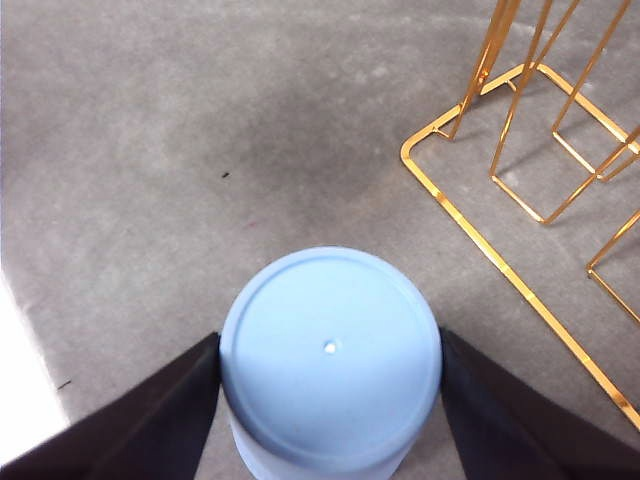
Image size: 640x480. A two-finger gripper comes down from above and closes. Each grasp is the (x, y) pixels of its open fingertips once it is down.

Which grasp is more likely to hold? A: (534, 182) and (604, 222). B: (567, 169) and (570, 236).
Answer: A

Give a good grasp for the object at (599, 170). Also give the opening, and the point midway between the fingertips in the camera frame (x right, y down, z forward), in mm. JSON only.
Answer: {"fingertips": [[558, 182], [595, 205]], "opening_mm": 25, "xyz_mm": [153, -28, 279]}

